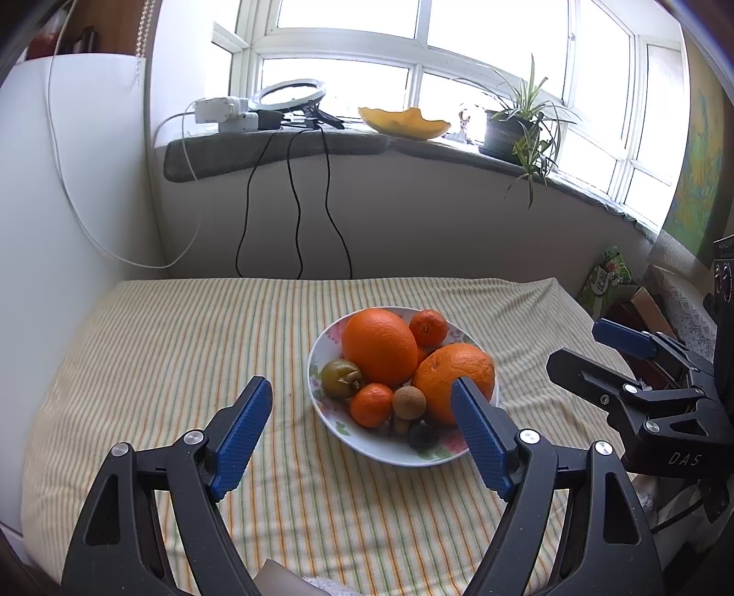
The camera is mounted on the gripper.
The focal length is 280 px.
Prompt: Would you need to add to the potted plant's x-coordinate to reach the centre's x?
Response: No.

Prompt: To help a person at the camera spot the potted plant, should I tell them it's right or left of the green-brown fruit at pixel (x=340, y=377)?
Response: Right.

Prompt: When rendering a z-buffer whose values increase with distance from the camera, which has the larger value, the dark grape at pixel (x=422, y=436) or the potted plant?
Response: The potted plant.

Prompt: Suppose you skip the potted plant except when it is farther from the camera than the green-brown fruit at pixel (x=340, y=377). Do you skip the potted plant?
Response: No.

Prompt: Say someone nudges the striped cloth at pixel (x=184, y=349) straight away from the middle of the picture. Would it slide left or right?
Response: Left.

